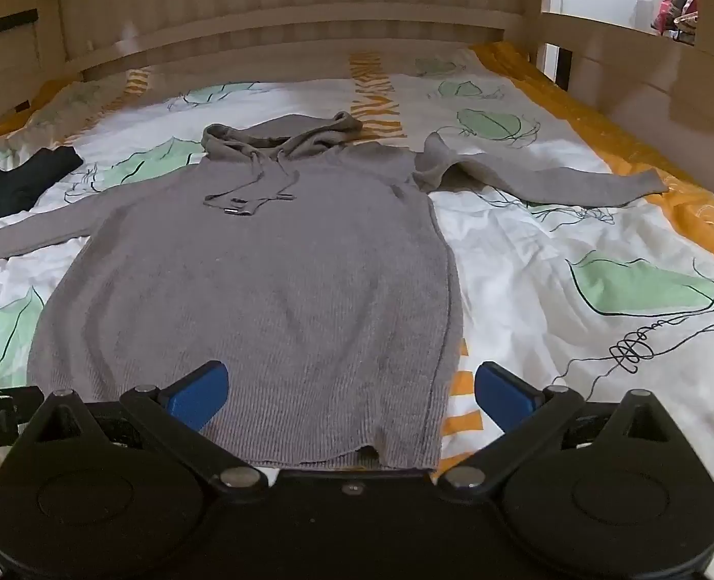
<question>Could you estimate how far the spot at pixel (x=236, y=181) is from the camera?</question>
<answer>About 49.5 cm</answer>
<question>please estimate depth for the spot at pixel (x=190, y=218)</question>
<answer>About 42.4 cm</answer>
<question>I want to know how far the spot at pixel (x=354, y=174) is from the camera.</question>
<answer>About 49.7 cm</answer>
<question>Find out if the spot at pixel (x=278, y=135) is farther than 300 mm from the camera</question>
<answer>Yep</answer>
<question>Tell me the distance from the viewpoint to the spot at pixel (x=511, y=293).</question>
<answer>About 30.7 cm</answer>
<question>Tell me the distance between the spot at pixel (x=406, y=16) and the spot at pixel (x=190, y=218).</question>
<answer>About 112.1 cm</answer>
